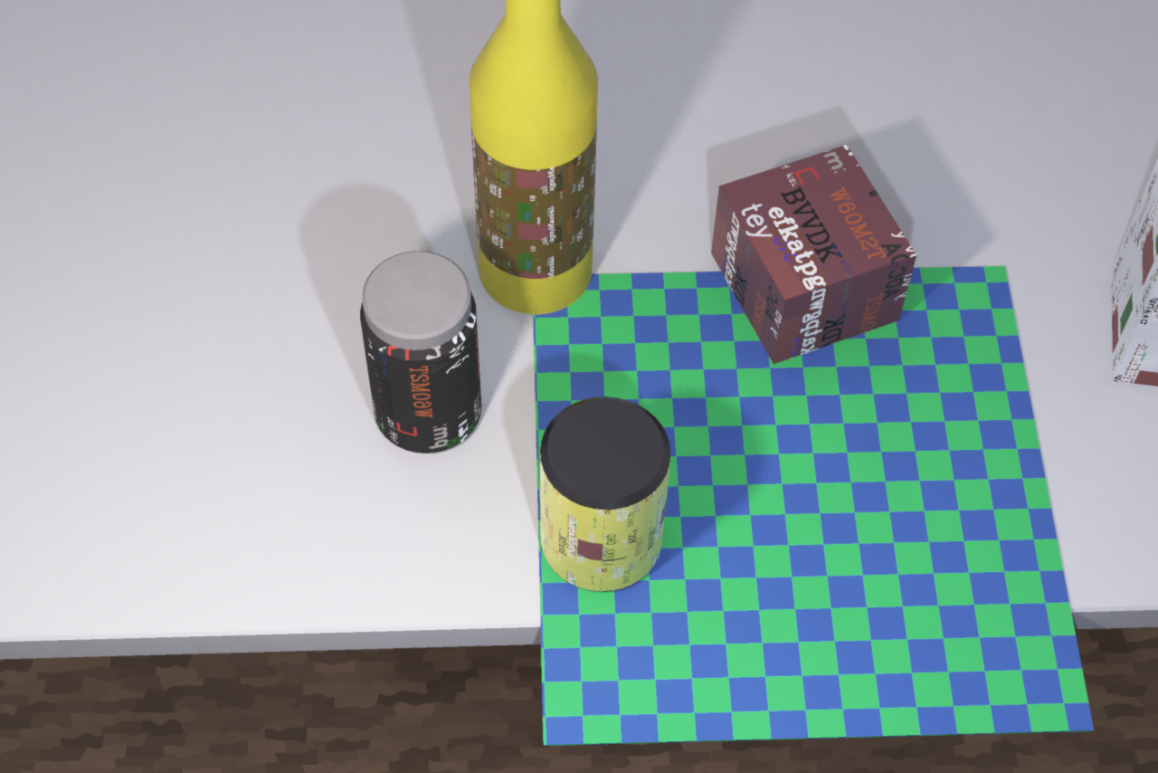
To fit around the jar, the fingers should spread 0.066 meters.
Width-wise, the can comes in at 0.071 meters.
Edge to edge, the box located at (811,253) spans 0.118 meters.
